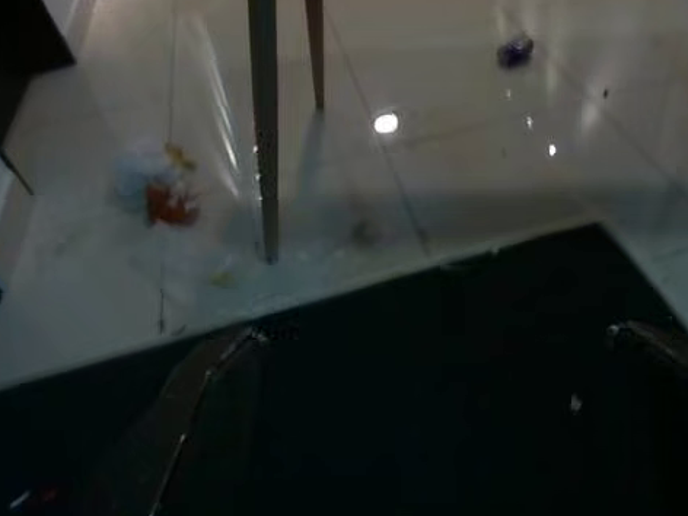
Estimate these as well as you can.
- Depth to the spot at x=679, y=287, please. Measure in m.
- about 1.007 m
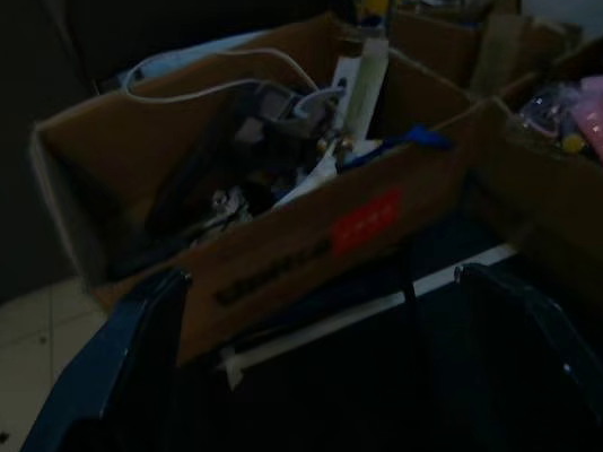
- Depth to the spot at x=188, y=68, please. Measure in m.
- about 0.642 m
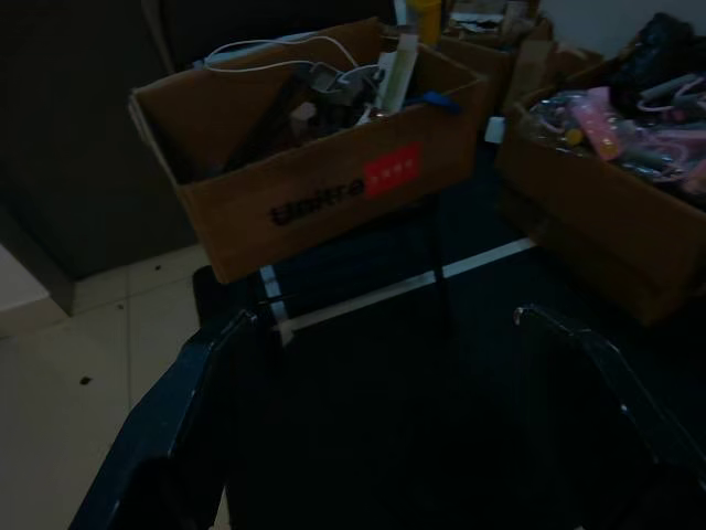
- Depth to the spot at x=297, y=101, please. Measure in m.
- about 0.778 m
